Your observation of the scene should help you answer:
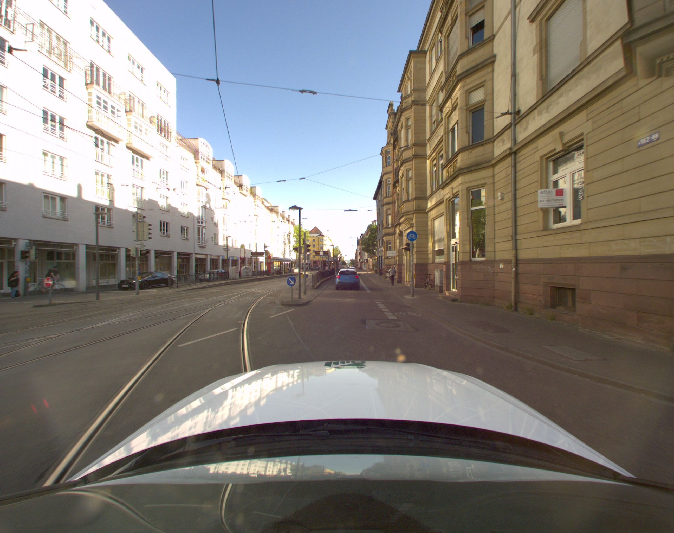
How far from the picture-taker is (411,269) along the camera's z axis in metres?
20.6

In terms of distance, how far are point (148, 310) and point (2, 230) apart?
14915 millimetres

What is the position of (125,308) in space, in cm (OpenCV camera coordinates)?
(-773, 152, 903)

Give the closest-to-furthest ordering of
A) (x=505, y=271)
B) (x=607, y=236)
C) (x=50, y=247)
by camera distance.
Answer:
(x=607, y=236), (x=505, y=271), (x=50, y=247)

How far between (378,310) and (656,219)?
625cm

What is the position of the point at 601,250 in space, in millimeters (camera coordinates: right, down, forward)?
(5885, -317, 5722)

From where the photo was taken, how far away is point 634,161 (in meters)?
5.09

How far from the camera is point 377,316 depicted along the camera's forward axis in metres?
7.18

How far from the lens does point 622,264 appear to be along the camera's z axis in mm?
5270

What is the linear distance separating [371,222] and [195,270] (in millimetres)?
47825

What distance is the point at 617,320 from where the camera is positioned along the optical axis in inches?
211

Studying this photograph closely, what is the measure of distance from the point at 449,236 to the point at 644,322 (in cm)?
778

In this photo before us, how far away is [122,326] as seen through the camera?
5.94 metres

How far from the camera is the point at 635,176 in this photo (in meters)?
5.08

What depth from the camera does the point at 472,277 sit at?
1024 cm

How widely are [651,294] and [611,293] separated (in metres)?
0.74

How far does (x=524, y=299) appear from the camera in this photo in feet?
26.7

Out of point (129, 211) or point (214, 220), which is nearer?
point (129, 211)

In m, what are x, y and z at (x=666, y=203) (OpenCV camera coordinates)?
(5.90, -1.10, 4.58)

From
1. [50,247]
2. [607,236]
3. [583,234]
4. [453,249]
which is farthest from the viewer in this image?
[50,247]

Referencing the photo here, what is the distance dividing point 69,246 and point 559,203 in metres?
28.0

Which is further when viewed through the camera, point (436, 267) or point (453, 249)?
point (436, 267)

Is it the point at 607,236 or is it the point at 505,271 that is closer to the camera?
the point at 607,236
